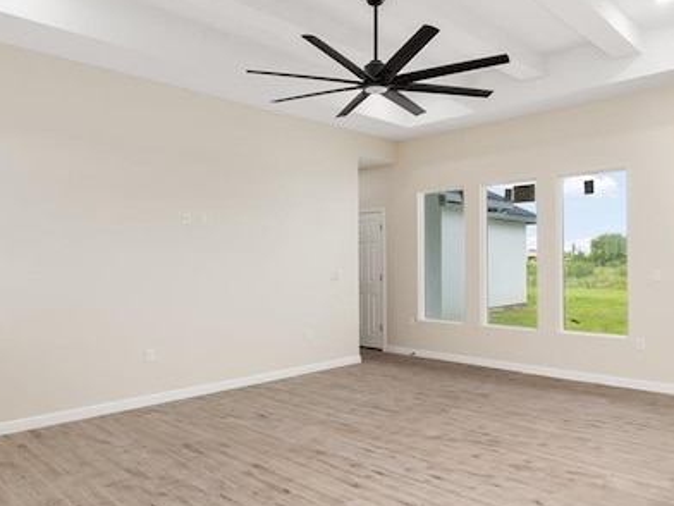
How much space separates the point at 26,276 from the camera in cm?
435

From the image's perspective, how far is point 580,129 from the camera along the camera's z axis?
6081 mm

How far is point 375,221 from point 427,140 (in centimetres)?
144

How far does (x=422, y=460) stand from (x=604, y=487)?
1.08 m

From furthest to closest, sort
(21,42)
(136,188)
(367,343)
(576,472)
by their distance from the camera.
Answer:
(367,343) > (136,188) > (21,42) > (576,472)

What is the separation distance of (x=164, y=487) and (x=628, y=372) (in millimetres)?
4760

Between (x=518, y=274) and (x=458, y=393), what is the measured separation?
6.82 feet

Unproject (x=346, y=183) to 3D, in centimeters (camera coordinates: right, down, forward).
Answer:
(12, -90, 711)

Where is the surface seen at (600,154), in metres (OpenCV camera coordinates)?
(2.84, -1.06, 5.93)

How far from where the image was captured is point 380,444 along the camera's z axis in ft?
12.9

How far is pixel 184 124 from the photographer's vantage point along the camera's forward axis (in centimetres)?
543

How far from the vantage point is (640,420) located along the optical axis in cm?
448

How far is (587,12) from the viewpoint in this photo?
4.16m

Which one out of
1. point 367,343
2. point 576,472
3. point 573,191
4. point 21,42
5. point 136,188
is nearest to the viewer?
point 576,472

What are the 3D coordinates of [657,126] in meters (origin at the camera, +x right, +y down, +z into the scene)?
(3.22, -1.27, 5.54)

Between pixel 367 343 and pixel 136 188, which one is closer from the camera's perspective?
pixel 136 188

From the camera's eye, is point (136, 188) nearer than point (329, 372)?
Yes

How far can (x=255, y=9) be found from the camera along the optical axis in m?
4.07

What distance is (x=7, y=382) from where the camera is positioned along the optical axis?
4217 millimetres

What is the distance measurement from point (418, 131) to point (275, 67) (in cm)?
254

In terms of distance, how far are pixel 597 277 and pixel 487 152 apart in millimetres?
1993

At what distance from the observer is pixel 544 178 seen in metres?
6.34

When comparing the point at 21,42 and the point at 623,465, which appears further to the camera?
the point at 21,42
